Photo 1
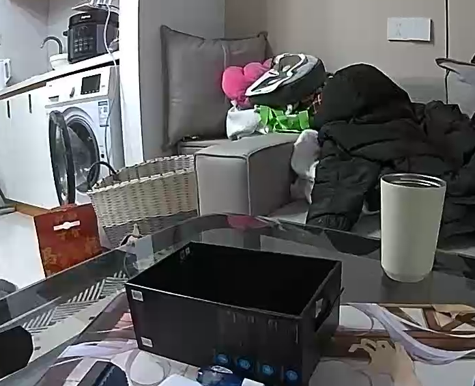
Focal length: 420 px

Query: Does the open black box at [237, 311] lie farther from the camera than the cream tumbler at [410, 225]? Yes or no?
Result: No.
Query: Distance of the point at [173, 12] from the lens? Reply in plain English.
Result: Roughly 66.5 inches.
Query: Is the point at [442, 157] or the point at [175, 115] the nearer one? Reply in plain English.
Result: That would be the point at [442, 157].
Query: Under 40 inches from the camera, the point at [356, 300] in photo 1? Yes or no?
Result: Yes.
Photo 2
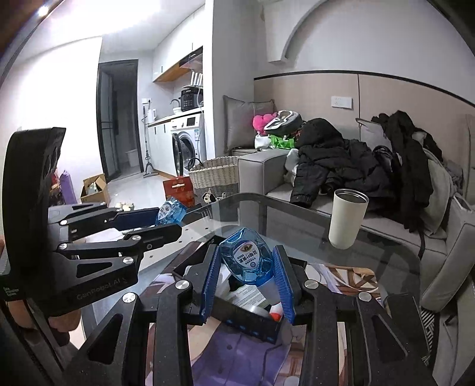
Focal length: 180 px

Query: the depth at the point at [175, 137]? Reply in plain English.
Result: It's roughly 62.2 inches from the lens.
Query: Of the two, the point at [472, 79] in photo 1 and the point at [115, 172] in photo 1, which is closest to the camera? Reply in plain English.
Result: That would be the point at [472, 79] in photo 1.
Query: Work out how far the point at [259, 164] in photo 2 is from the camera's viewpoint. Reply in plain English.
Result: Roughly 35.7 inches.
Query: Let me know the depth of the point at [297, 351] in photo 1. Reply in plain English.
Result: Estimated at 12.1 inches.
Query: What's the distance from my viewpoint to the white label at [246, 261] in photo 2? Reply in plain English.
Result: About 4.4 inches from the camera.
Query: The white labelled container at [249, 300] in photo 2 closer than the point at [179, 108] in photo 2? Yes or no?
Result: Yes.
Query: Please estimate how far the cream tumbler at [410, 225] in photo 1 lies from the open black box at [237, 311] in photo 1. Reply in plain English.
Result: approx 10.7 inches
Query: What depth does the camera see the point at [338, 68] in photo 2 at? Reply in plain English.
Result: Its depth is about 39.3 inches.
